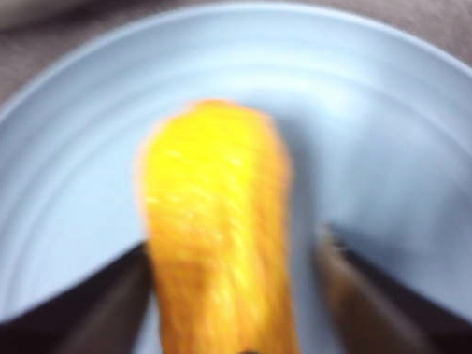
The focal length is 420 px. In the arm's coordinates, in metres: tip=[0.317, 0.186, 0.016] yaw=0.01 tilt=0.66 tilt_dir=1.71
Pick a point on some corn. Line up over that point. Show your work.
Corn: at (215, 242)
Spot straight below the gripper: (241, 246)
Gap right in the picture ≈ -0.004 m
Gap up in the picture ≈ -0.002 m
Picture right, in the arm's axes = (cos(yaw), sin(yaw)) = (cos(0.01), sin(0.01)) = (1.000, 0.010)
Picture up, in the arm's axes = (-sin(yaw), cos(yaw)) = (-0.010, 1.000)
Move = gap right * picture right + gap up * picture up = -0.004 * (1.000, 0.010) + (-0.002) * (-0.010, 1.000) = (-0.004, -0.002) m
New position = tip + move = (0.317, 0.186) + (-0.004, -0.002) = (0.313, 0.184) m
Distance to move = sqrt((-0.004)^2 + (-0.002)^2) = 0.004 m
Lined up already (within 0.02 m)? 0.004 < 0.02, so yes
